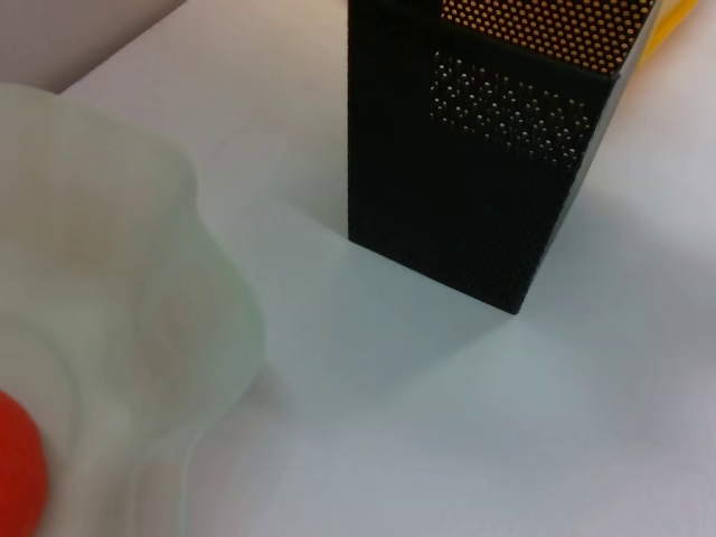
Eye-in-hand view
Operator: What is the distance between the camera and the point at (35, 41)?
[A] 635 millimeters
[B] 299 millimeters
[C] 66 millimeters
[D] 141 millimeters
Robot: [B]
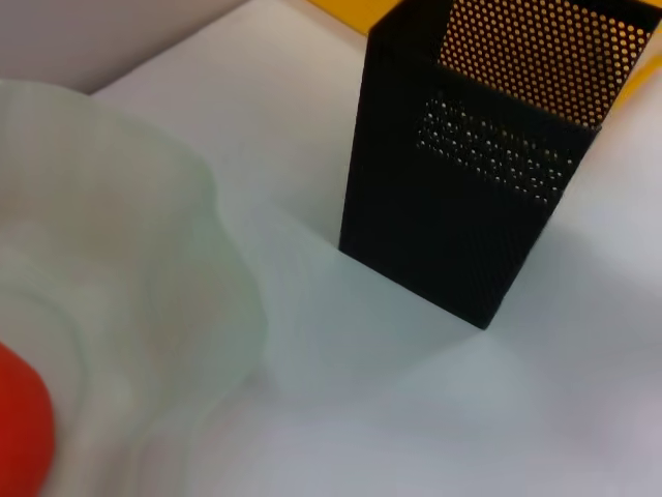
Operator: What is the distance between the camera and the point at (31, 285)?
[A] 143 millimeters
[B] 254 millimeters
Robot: [B]
